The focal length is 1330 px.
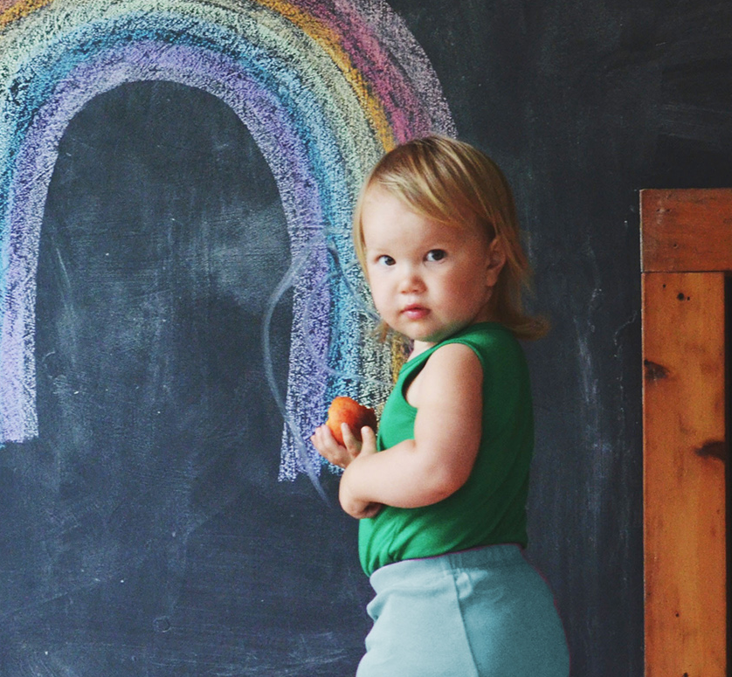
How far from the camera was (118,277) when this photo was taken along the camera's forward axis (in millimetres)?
2307

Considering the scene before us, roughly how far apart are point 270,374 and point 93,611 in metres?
0.51

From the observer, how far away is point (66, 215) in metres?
2.31

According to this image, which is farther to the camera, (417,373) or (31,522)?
(31,522)

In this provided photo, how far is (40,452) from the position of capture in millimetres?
2295

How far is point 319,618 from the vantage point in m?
2.26

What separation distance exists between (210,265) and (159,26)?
0.41 m

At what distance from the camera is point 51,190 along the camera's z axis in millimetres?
2319

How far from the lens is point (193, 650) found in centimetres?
226

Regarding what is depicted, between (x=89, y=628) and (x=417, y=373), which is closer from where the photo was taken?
(x=417, y=373)

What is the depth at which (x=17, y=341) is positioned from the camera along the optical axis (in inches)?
90.7

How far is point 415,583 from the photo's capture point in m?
1.84

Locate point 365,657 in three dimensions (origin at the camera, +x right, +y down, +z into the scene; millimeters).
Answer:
(-1, 461, 1902)

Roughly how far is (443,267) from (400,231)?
78 mm

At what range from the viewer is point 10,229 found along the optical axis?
2.32 meters

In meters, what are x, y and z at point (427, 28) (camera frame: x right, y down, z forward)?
(0.11, -0.53, 2.30)

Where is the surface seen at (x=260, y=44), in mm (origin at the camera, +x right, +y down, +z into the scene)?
(-178, -500, 2313)

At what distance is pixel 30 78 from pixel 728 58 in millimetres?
1191

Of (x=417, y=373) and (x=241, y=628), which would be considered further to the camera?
(x=241, y=628)

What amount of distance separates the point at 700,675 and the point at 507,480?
603 mm

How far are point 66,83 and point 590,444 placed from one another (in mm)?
1085
